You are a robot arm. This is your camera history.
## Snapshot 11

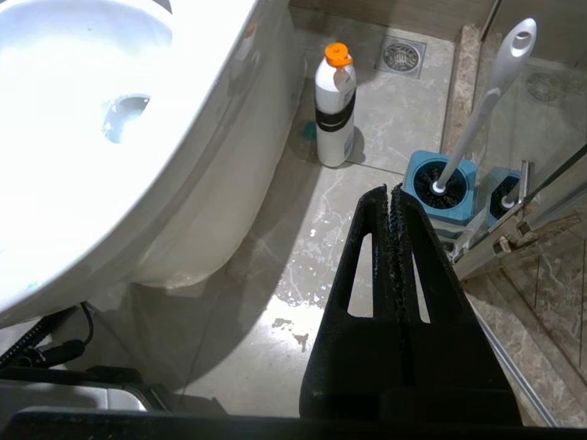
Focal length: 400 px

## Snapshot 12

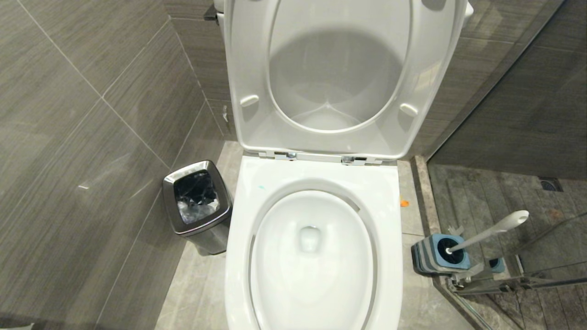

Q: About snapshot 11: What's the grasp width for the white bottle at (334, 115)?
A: ~2.4 inches.
